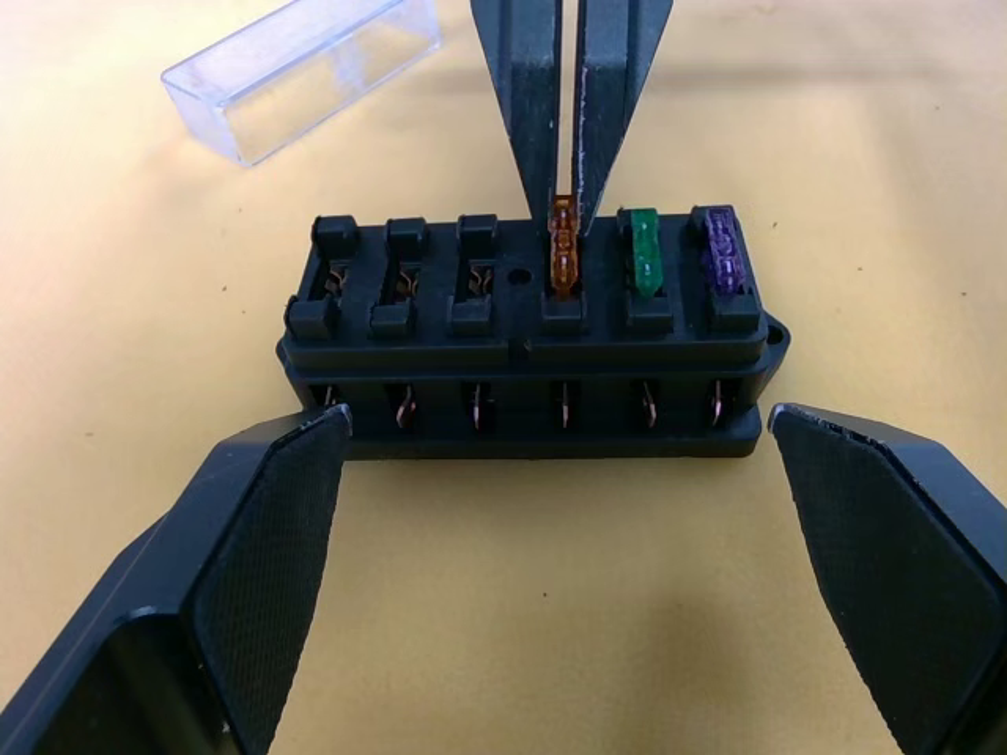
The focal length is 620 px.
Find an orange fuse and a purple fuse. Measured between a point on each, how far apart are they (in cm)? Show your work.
Orange fuse: pixel (562, 263), depth ≈ 11.1 cm
Purple fuse: pixel (718, 250), depth ≈ 11.1 cm
Offset in the image plane ≈ 2.8 cm
Depth offset = 11.1 - 11.1 = 0.0 cm
Straight-line distance = sqrt(offset in the image plane^2 + depth offset^2) = sqrt(2.8^2 + 0.0^2) = 2.8 cm
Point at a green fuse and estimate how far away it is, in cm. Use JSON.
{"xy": [639, 254], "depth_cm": 11.1}
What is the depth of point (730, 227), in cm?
11.4
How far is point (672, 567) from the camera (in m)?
0.112
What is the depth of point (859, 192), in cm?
16.2
